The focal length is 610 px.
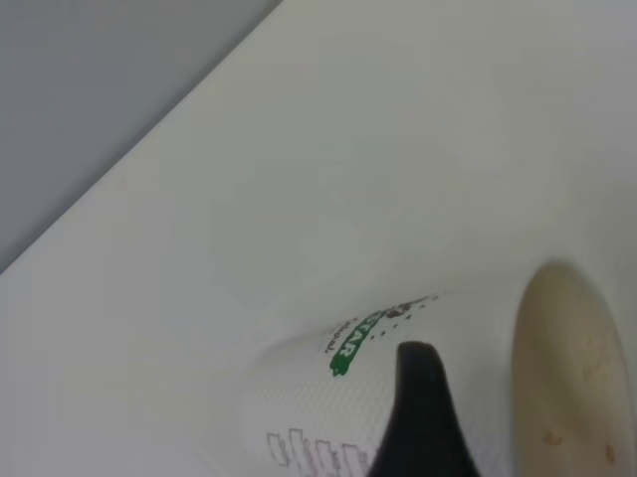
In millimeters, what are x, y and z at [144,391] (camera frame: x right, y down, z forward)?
(-102, 83, 348)

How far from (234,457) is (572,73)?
0.23m

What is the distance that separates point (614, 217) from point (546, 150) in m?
0.04

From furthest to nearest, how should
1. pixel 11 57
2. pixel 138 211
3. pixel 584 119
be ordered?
1. pixel 138 211
2. pixel 11 57
3. pixel 584 119

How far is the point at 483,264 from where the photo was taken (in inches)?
10.03

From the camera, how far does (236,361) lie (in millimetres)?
316

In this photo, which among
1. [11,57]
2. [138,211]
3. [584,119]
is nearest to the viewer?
[584,119]

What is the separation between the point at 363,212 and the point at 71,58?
0.625 feet

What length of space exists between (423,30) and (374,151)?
6.4 centimetres

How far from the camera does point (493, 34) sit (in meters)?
0.28

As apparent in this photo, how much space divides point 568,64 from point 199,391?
23.7 cm

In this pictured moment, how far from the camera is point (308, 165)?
32.2 centimetres

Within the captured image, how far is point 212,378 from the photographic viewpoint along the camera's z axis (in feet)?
1.05

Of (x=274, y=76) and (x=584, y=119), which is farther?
(x=274, y=76)

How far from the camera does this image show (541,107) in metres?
0.26

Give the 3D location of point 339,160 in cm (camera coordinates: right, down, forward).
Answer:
(0.7, -4.4, 31.1)

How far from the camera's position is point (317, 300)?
29.6 cm

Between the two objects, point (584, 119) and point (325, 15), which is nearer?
point (584, 119)

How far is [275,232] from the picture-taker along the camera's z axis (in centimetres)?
32.3

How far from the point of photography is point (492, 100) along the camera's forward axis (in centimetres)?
27.0

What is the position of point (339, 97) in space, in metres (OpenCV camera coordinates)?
(0.008, -0.078, 0.321)

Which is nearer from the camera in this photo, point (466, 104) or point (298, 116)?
point (466, 104)

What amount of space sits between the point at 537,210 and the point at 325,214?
10.4cm
